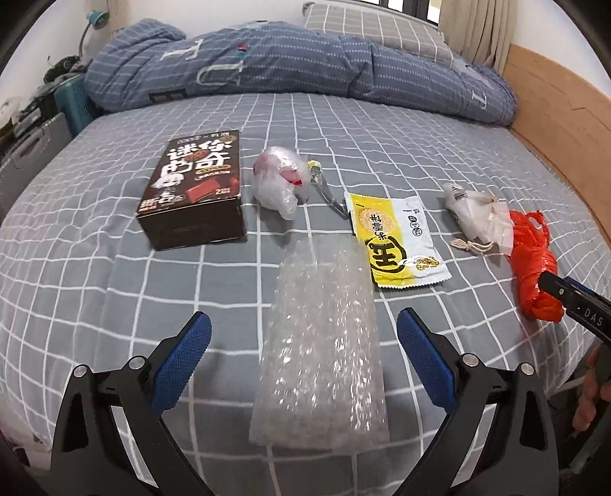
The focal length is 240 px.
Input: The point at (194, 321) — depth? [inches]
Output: roughly 4 inches
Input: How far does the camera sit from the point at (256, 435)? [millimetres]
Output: roughly 92 millimetres
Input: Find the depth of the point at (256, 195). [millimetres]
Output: roughly 208 millimetres
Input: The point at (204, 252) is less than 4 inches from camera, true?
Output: no
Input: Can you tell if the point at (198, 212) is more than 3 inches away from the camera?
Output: yes
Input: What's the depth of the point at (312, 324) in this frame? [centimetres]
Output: roughly 13 centimetres
